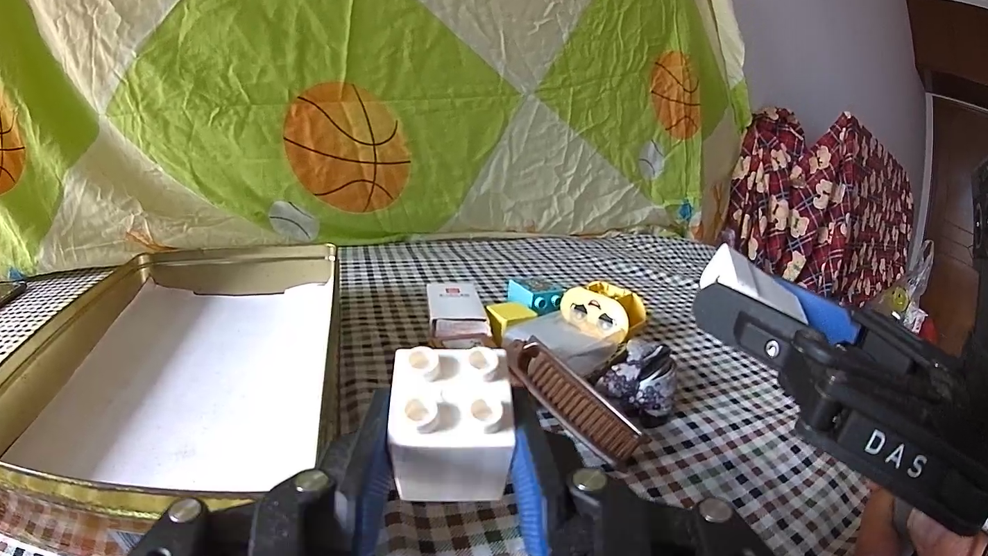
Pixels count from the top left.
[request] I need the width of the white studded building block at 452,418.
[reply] 1.2 in.
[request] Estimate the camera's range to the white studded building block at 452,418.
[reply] 4.0 in.
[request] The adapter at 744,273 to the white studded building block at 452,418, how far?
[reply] 5.0 in.
